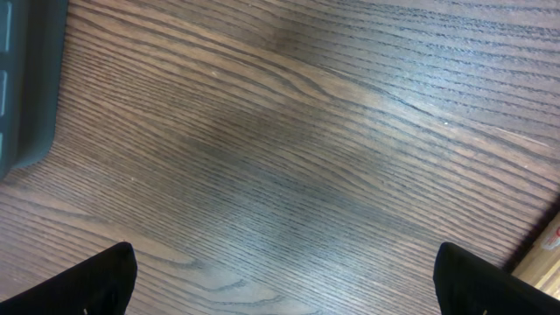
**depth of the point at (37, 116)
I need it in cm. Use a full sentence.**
The point at (37, 116) sits 18.6 cm from the camera.

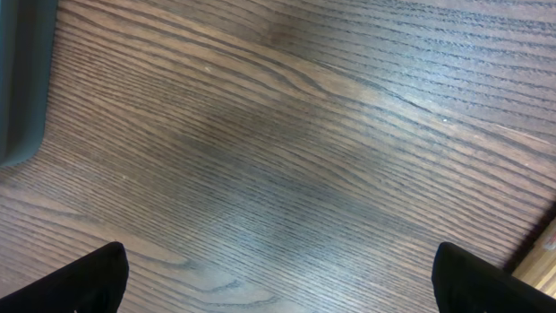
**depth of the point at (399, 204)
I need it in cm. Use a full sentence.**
The point at (399, 204) sits 18.3 cm from the camera.

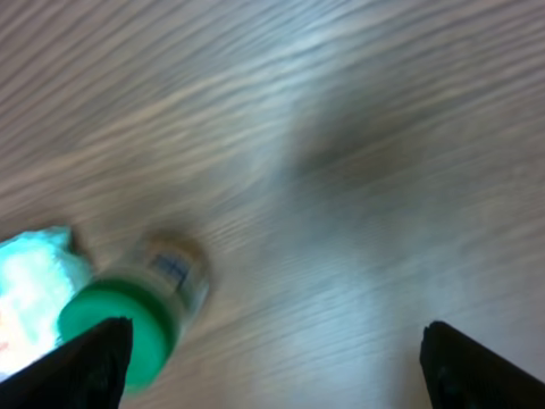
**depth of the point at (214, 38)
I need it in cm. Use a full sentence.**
The point at (214, 38) sits 22.6 cm from the camera.

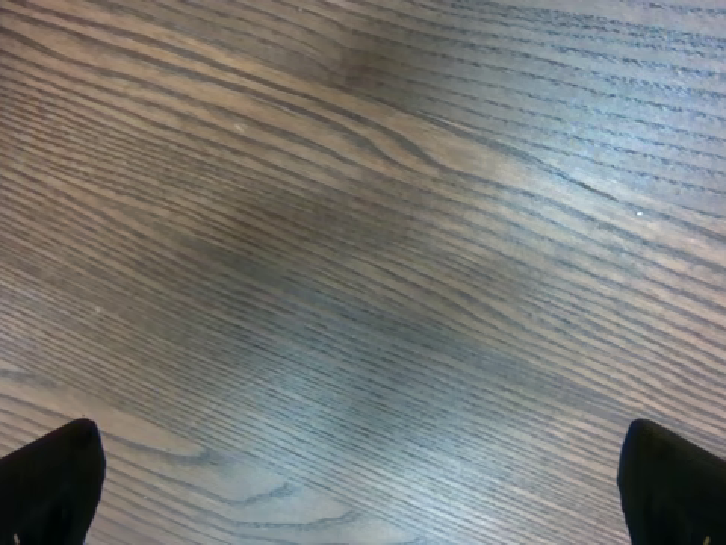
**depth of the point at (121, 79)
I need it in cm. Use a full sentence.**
The point at (121, 79) sits 18.5 cm from the camera.

